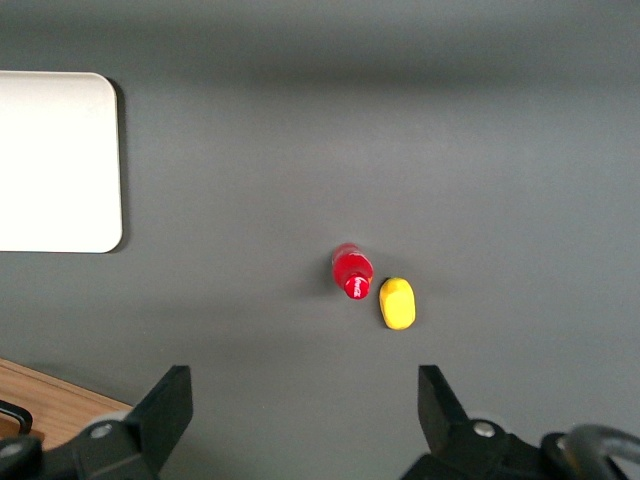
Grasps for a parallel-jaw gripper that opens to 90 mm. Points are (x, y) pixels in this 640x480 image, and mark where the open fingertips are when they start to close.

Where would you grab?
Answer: [[330, 285], [375, 267]]

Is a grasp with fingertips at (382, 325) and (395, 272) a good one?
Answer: Yes

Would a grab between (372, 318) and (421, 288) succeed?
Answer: Yes

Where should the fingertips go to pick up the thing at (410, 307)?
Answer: [[373, 301], [417, 299]]

